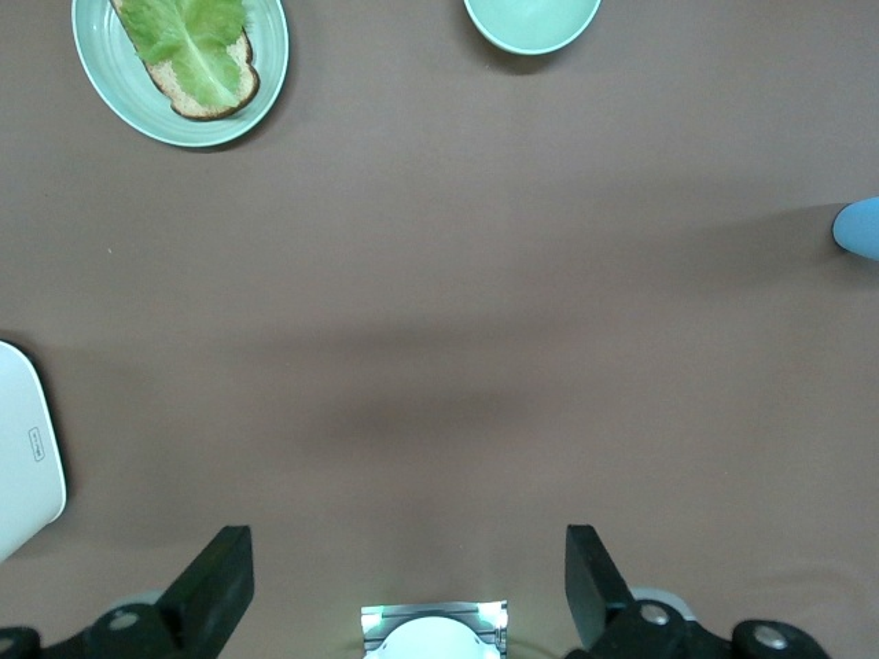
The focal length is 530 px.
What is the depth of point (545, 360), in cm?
62.9
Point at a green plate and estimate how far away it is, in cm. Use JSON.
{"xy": [117, 74], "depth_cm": 51.9}
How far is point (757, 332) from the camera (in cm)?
63.5
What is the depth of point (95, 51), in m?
0.508
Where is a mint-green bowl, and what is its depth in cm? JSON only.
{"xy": [519, 26], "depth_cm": 52.2}
